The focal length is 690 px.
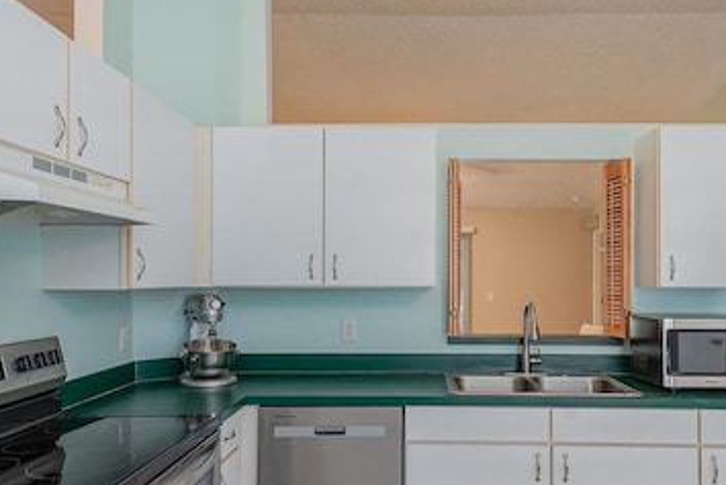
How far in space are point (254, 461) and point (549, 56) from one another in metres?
3.10

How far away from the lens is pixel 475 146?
3390 mm

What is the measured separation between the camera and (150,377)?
10.6 feet

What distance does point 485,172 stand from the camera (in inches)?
132

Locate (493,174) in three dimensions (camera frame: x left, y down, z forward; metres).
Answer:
(-0.65, -0.33, 3.36)

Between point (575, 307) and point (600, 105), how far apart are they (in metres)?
2.46

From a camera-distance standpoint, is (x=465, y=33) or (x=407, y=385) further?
(x=465, y=33)

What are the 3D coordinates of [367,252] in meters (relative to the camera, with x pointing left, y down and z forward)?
(-0.02, 0.05, 3.06)

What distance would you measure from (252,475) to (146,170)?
4.08ft

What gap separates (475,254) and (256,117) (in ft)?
4.03

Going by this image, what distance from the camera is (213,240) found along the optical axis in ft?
10.1

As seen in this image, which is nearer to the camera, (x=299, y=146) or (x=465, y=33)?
(x=299, y=146)

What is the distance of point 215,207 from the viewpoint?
3.09 m

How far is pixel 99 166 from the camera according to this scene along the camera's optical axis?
2.25m

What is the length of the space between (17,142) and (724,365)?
2632mm

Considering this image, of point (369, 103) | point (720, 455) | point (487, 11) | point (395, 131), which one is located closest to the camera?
point (720, 455)

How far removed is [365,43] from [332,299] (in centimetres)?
179

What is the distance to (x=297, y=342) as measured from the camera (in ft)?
11.1

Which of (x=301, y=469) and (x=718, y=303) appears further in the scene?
(x=718, y=303)

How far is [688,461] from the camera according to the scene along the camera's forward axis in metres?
2.59

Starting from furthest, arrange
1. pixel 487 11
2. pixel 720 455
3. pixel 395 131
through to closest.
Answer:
pixel 487 11, pixel 395 131, pixel 720 455

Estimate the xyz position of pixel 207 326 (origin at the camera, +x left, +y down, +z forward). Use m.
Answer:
(0.72, 0.39, 3.25)

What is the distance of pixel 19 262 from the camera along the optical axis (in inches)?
93.3
